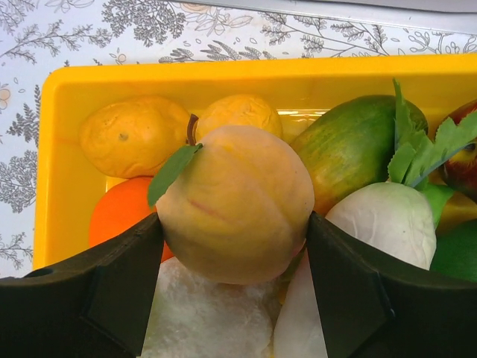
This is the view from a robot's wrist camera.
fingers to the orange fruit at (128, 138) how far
0.091 m
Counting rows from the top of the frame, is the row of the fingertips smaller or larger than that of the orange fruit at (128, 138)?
larger
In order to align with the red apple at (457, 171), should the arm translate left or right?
right
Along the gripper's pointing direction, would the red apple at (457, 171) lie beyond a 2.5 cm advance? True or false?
true
